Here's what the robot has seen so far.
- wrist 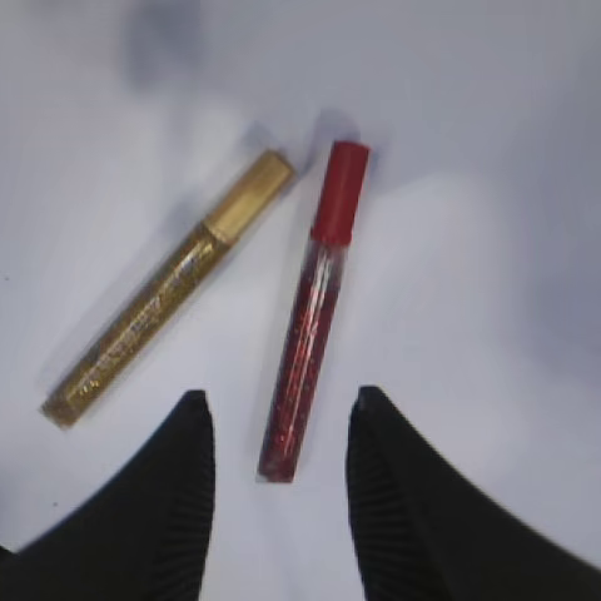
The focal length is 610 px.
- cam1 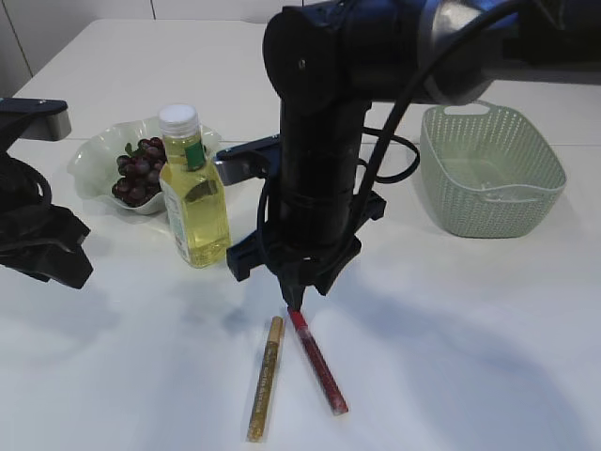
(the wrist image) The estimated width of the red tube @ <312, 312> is 13 mm.
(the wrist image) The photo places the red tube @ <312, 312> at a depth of 203 mm.
